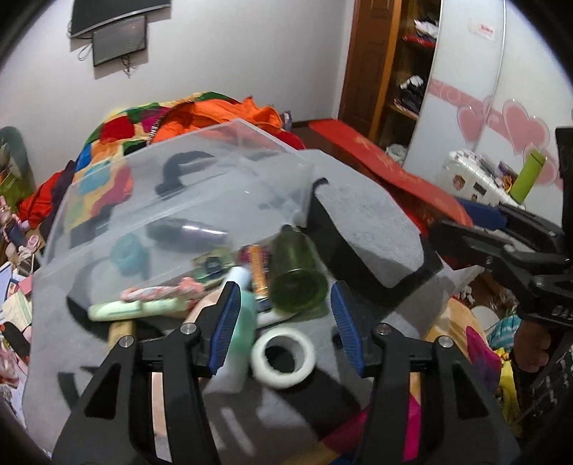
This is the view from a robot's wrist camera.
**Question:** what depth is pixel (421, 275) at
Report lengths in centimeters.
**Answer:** 19.2 centimeters

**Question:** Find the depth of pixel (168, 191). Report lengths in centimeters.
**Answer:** 27.7 centimeters

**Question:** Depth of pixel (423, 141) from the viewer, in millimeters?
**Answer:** 1036 millimeters

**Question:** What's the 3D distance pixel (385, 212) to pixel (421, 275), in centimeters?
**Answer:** 10.0 centimeters

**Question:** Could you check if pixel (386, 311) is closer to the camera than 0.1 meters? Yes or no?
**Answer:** no

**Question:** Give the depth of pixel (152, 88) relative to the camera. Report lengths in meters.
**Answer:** 1.133 meters

